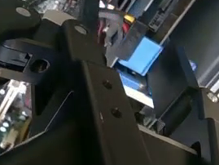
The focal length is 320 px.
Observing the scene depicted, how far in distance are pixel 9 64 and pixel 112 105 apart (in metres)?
0.040

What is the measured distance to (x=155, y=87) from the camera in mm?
147

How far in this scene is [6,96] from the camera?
1.296 feet

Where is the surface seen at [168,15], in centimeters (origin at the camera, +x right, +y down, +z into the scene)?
(4.0, -4.5, 21.4)

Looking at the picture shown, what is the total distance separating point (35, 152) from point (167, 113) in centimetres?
6.9

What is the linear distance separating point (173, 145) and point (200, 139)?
0.038ft

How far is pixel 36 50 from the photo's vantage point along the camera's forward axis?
0.105m

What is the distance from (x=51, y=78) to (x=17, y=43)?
0.017 metres

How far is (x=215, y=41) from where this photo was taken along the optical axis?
0.252 meters

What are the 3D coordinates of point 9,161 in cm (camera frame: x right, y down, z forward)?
(-2.0, 1.6, 6.8)

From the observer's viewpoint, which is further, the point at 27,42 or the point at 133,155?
the point at 27,42

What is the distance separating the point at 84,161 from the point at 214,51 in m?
0.195

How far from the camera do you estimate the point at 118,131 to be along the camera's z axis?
0.079 m

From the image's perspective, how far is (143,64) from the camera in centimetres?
22.8

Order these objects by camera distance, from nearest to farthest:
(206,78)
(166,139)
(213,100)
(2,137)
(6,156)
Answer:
(6,156)
(166,139)
(213,100)
(206,78)
(2,137)

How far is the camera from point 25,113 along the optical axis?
0.419 meters

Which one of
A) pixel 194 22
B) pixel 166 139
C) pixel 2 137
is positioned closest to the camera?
pixel 166 139

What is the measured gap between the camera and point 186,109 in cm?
12.8

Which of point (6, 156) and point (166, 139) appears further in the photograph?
point (166, 139)

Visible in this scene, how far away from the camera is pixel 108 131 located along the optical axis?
0.077m

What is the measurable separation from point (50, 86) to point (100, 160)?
0.148 ft

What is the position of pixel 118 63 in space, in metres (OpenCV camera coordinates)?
(0.007, -0.014, 0.230)
